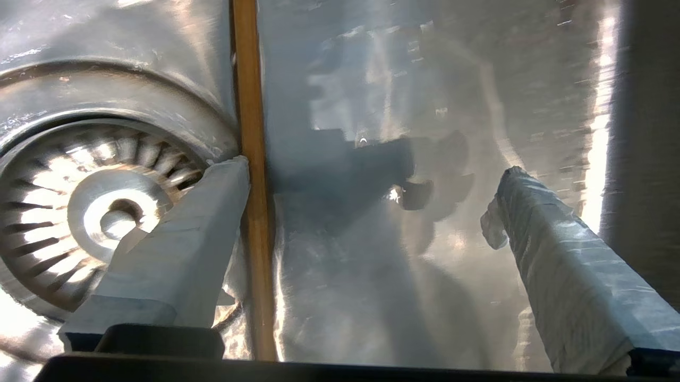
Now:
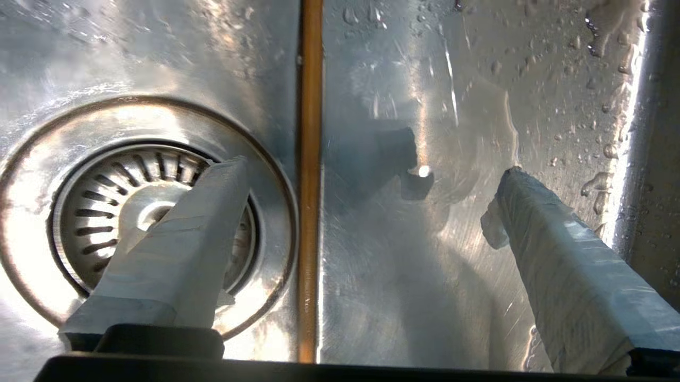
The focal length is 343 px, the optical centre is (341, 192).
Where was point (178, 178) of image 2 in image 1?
[139, 161]
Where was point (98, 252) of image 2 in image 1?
[36, 252]
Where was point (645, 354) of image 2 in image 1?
on the gripper
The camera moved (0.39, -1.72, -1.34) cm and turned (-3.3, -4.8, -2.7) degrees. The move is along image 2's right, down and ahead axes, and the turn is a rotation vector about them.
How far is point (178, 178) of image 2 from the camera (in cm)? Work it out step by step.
In image 1: (139, 161)
Lens distortion: small
Corrected for the turn = (139, 161) rotated by (3.3, 4.8, 2.7) degrees = (177, 134)
Shift in y = 134 - 178 = -44 px
Pixels from centre = 134 - 192 = -58 px
Depth = (focal length · move down - pixels from centre · move ahead) / shift = (343 · (-1.72) - (-58) · (-1.34)) / (-44) = (-589.96 - 77.72) / (-44) = -667.68 / (-44) = 15.2 cm
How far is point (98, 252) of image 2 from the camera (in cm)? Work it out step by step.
In image 1: (36, 252)
Lens distortion: small
Corrected for the turn = (36, 252) rotated by (3.3, 4.8, 2.7) degrees = (84, 216)
Shift in y = 216 - 252 = -36 px
Pixels from centre = 216 - 192 = 24 px
Depth = (focal length · move down - pixels from centre · move ahead) / shift = (343 · (-1.72) - 24 · (-1.34)) / (-36) = (-589.96 - (-32.16)) / (-36) = -557.8 / (-36) = 15.5 cm
